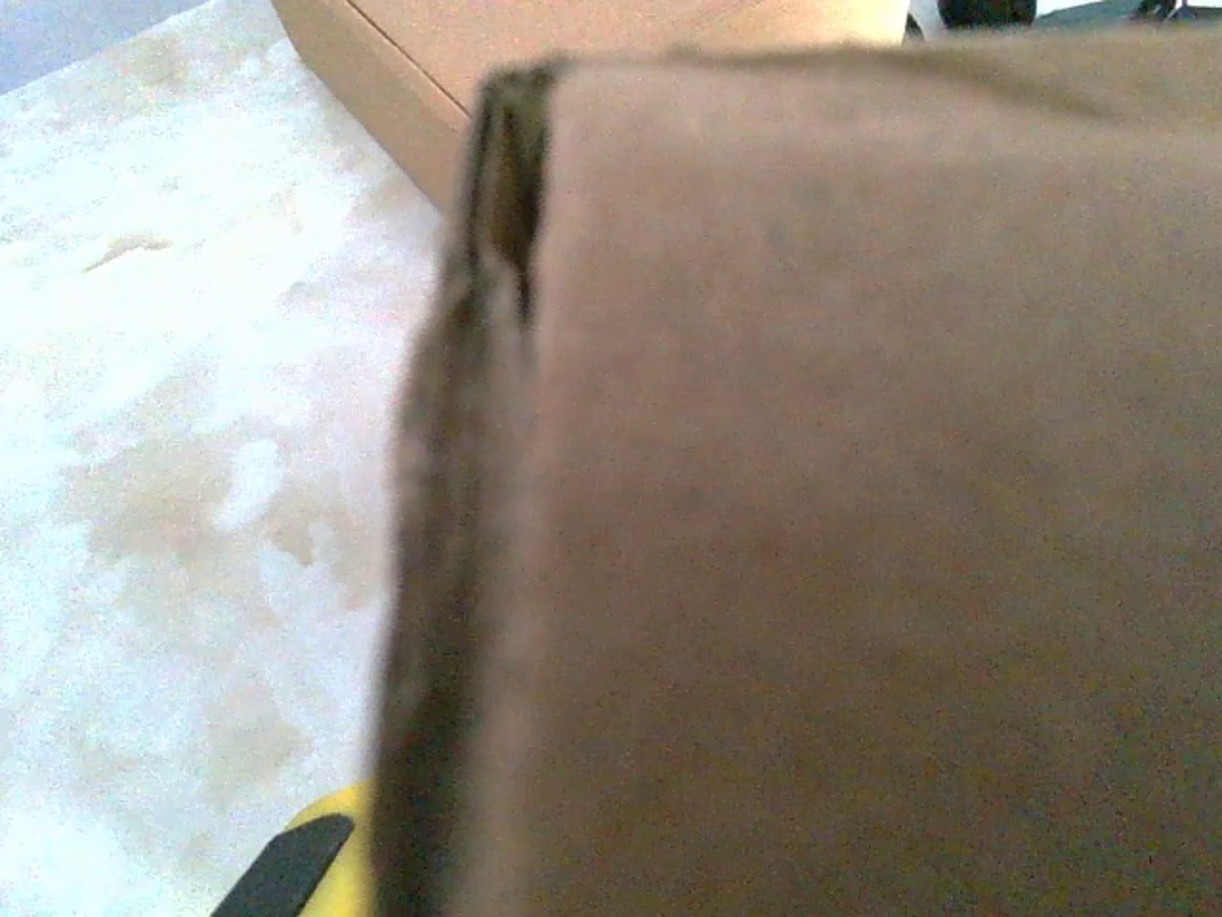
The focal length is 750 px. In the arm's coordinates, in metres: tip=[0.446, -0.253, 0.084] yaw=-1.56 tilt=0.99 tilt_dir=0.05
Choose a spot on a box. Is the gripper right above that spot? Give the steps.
Box: pixel (405, 62)
Where the gripper would land: (621, 804)
Offset right in the image ~ -0.051 m
Offset up in the image ~ 0.168 m
Image right, in the arm's axes = (cos(yaw), sin(yaw)) = (cos(-1.56), sin(-1.56)) = (0.011, -1.000)
Image up, in the arm's axes = (-sin(yaw), cos(yaw)) = (1.000, 0.011)
Move = offset right * image right + offset up * image up = -0.051 * (0.011, -1.000) + 0.168 * (1.000, 0.011) = (0.167, 0.053) m
Goal = tip + move = (0.446, -0.253) + (0.167, 0.053) = (0.613, -0.200) m
Distance to move = sqrt(0.167**2 + 0.053**2) = 0.175 m
Lined up (within 0.02 m)? 0.175 >= 0.02, so no
